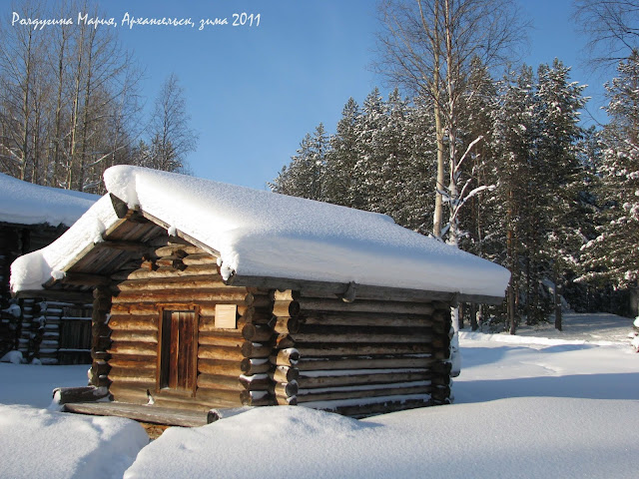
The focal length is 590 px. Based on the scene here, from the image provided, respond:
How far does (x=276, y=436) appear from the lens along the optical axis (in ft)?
19.1

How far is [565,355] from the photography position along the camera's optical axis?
21.5 metres

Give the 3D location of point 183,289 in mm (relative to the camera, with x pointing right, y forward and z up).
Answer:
(-2187, 9508, -809)

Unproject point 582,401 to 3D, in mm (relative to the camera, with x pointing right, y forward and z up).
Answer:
(3706, 8344, -2285)

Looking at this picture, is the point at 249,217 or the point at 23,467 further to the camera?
the point at 249,217

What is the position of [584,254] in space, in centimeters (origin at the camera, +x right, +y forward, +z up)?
(1338, 2991, -78)

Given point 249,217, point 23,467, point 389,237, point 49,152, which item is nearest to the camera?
point 23,467

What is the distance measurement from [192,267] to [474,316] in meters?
30.8

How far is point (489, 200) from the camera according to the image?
32.0 m

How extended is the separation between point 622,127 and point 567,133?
10.3 m

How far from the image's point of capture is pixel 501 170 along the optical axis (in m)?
31.6

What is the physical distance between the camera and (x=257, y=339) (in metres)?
7.97

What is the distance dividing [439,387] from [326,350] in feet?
9.20

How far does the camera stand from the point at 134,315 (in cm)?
1048

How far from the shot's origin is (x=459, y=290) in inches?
393

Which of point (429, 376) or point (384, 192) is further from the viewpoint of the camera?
point (384, 192)

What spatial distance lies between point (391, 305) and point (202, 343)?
3.07 metres

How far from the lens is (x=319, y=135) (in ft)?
176

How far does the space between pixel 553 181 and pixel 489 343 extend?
39.3ft

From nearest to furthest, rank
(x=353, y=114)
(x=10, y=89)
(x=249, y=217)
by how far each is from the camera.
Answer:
(x=249, y=217) < (x=10, y=89) < (x=353, y=114)

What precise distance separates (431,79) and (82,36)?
1705 centimetres

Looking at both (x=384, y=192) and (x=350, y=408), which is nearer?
(x=350, y=408)

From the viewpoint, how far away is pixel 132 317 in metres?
10.5
